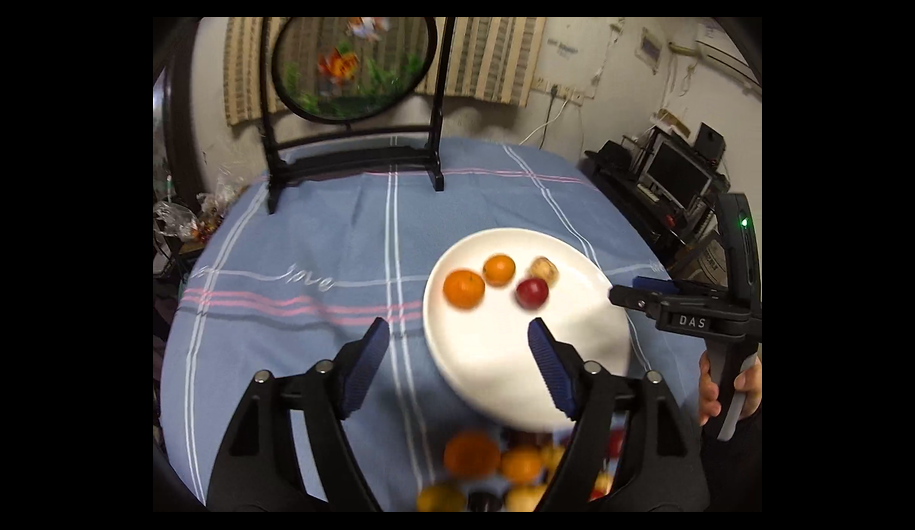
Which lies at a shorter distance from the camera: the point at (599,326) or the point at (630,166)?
point at (599,326)
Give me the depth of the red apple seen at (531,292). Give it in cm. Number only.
24.8
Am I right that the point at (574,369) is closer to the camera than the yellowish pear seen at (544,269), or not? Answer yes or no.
yes
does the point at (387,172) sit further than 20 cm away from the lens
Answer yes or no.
yes
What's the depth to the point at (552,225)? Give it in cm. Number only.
39.0
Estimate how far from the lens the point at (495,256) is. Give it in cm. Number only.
27.1
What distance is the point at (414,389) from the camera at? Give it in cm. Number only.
19.5
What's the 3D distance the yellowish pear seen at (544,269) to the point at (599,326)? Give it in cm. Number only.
11.1
